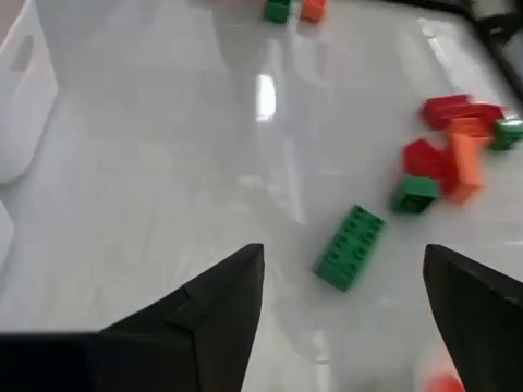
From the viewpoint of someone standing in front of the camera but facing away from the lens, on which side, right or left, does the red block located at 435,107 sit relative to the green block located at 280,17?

right

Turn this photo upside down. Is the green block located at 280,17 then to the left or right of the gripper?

right

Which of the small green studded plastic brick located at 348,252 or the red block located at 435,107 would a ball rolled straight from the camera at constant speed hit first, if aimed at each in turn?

the small green studded plastic brick

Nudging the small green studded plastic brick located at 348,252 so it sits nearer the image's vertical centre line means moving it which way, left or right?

left

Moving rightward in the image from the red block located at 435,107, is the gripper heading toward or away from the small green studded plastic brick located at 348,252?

away from

